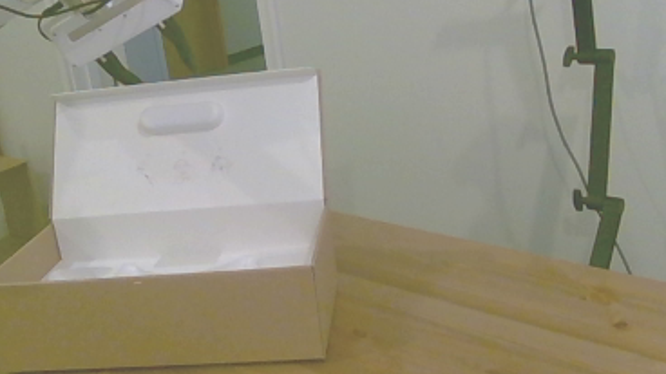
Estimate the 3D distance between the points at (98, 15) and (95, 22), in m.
0.01
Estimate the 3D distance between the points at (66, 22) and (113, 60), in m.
0.09
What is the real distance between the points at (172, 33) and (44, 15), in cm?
18.1
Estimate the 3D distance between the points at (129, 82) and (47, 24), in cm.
14.0
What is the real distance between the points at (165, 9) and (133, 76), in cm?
13.2
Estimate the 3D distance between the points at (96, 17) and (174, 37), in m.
0.11
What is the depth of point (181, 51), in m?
1.03
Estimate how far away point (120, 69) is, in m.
1.05
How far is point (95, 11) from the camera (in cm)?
97.6
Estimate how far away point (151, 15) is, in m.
0.99
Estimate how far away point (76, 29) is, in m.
1.01
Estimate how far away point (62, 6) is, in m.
1.00
